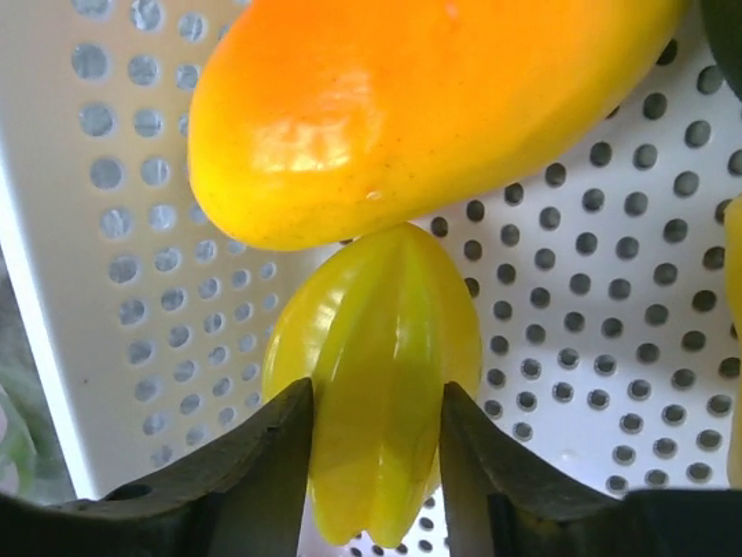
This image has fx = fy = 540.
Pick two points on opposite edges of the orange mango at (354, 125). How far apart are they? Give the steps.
True span ≈ 8.5 cm
Endpoints: (190, 125), (592, 125)
Span in pixels = 592 − 190 = 402 px
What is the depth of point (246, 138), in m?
0.109
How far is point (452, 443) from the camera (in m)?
0.109
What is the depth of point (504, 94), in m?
0.096
